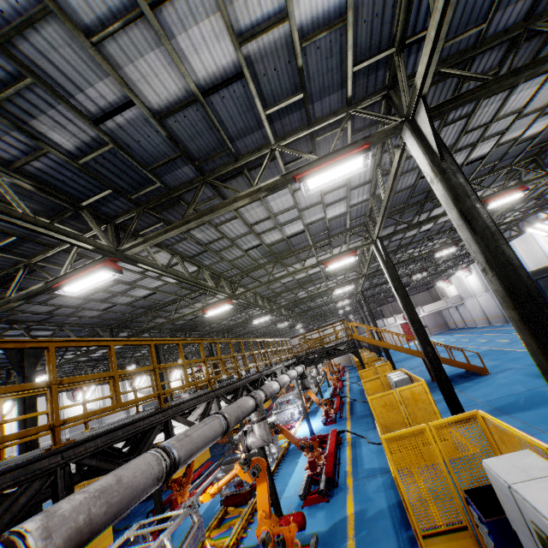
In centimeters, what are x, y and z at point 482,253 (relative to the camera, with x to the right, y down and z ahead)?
(366, -35, 481)

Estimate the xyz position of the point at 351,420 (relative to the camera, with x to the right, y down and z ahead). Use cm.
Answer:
(441, 835, 1559)

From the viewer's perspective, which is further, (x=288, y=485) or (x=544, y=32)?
(x=288, y=485)

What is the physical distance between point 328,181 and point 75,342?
18.5ft

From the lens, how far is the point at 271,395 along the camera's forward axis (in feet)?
30.9

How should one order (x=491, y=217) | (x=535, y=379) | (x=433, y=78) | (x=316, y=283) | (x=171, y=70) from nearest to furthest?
(x=171, y=70)
(x=491, y=217)
(x=433, y=78)
(x=535, y=379)
(x=316, y=283)

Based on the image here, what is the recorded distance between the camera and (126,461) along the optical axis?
5.12 metres

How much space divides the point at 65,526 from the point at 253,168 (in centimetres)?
703

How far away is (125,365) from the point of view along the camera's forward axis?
2352 cm

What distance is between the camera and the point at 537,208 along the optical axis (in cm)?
2233

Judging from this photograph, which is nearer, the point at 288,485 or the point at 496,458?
the point at 496,458

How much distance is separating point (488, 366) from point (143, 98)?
71.7 ft

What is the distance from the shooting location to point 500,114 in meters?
8.53

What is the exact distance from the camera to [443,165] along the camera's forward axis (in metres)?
5.26

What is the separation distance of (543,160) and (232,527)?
2017 cm

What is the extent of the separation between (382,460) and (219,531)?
5.86 metres

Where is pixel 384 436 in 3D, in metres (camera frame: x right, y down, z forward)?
(2.29, 3.38, 5.70)

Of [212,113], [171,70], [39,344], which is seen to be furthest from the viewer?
[212,113]

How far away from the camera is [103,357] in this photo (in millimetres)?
23156

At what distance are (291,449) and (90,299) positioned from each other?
12.1m

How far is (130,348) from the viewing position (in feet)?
77.1

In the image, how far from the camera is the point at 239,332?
34.7 meters

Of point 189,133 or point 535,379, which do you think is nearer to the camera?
point 189,133
